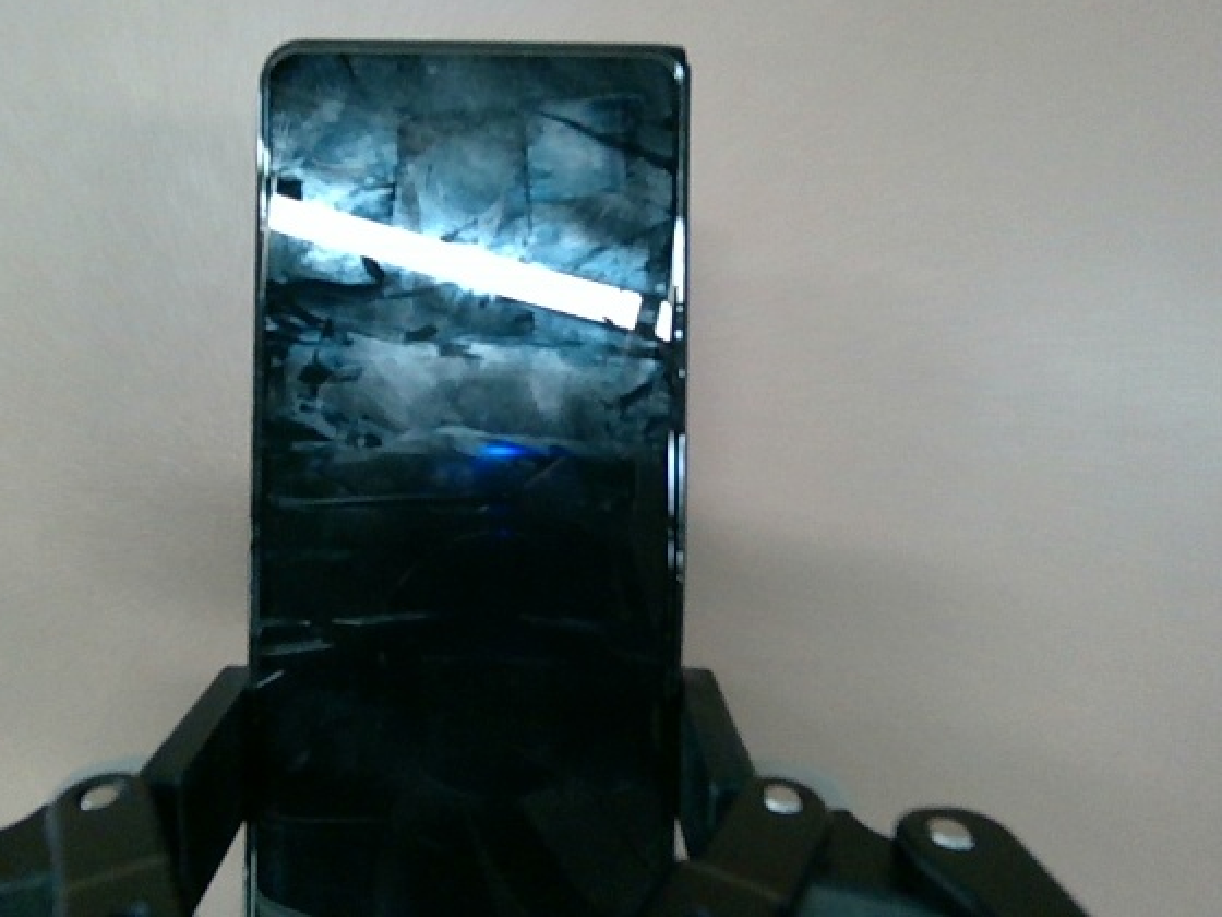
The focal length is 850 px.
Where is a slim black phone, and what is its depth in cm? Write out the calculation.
Pixel: (472, 317)
Edge pixels: (253, 478), (683, 484)
Size in the image = √((683 − 253)² + (484 − 478)²) = 430 px
True size ≈ 7.1 cm
Distance = focal length × true size / size in the image = 850 × 7.1 / 430 = 14.0 cm
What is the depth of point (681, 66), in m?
0.138
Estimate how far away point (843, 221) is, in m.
0.221
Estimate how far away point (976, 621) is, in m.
0.230
